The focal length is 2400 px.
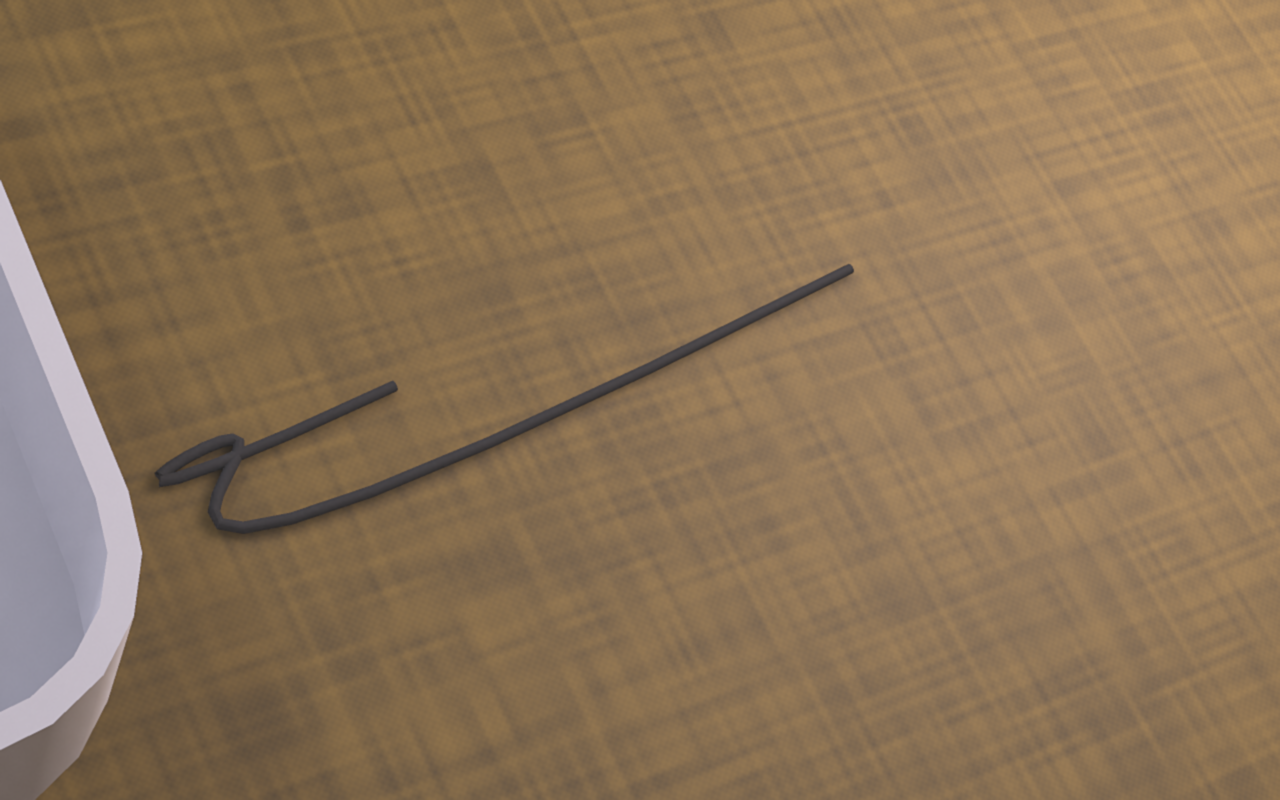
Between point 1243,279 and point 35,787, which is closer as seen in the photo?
point 35,787

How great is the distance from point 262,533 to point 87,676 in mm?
94

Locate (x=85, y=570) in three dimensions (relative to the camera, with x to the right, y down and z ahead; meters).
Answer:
(-0.133, 0.041, 0.573)

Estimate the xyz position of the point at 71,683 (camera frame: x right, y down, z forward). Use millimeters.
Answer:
(-125, 62, 527)

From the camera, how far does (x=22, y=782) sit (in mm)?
545

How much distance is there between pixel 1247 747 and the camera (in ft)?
2.22

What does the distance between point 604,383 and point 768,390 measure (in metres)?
0.05

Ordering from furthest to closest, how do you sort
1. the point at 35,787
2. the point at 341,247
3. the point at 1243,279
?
the point at 1243,279, the point at 341,247, the point at 35,787

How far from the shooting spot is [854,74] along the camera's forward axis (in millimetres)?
755

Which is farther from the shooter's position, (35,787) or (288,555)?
(288,555)

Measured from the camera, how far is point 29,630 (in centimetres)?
58.1

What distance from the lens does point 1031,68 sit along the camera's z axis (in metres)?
0.78

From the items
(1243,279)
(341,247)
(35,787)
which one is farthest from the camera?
(1243,279)

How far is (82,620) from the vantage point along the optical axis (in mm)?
584

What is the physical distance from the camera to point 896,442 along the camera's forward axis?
27.18 inches

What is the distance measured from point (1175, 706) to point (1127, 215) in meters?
0.17

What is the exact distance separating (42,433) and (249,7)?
0.17 metres

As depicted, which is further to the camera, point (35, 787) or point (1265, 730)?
point (1265, 730)

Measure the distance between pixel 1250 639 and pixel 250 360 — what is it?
0.30 metres

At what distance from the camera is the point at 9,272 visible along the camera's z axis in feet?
1.88

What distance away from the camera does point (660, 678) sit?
630mm

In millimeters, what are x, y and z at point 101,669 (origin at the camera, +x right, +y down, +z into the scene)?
(-119, 60, 531)

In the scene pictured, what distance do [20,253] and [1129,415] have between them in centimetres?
33.3
